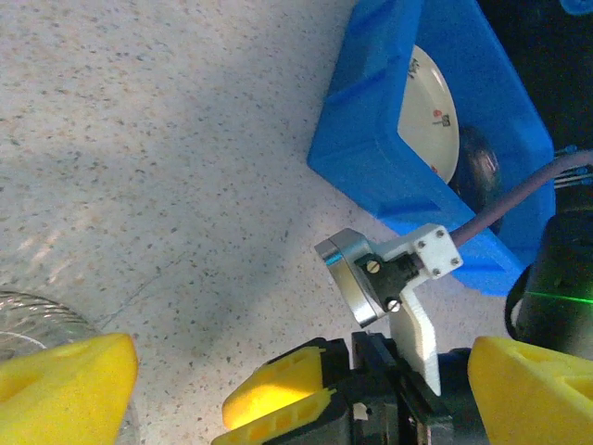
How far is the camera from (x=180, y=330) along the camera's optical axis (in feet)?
0.751

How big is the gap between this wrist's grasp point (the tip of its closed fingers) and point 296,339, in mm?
206

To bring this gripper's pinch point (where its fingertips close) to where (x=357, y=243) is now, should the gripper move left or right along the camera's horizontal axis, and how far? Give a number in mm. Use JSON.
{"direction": "right", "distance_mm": 26}

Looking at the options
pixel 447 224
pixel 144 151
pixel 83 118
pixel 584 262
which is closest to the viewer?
pixel 584 262

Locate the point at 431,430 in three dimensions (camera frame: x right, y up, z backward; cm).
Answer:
(5.1, -7.8, -13.4)

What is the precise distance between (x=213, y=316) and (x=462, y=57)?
0.401m

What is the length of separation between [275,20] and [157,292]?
248 millimetres

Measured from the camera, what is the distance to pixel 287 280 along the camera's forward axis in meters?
0.291

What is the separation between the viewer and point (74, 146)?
0.201 metres

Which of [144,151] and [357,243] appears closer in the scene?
[357,243]

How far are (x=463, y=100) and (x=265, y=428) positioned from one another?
469mm

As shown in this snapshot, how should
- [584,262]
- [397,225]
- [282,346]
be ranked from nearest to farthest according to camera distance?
[584,262], [282,346], [397,225]

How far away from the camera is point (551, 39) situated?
19.55 inches

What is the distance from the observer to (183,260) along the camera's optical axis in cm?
23.6

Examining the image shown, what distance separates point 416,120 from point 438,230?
27.1 cm

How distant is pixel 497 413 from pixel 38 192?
0.219 m

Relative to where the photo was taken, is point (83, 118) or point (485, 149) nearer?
point (83, 118)

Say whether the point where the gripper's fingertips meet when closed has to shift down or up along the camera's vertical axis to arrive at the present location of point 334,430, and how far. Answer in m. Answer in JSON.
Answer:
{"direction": "down", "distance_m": 0.048}

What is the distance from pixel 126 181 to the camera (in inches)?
8.58

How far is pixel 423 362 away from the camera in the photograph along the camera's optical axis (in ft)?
0.517

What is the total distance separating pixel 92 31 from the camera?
0.703 feet

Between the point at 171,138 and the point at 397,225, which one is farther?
the point at 397,225

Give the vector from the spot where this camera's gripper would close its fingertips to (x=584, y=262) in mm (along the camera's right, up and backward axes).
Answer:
(107, 19, -41)

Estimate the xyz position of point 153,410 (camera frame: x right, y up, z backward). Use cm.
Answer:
(-8.5, -11.2, -21.2)

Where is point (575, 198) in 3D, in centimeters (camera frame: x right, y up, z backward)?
(60.1, 5.0, -76.7)

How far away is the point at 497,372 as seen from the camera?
8.1 centimetres

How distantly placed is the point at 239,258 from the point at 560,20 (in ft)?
1.746
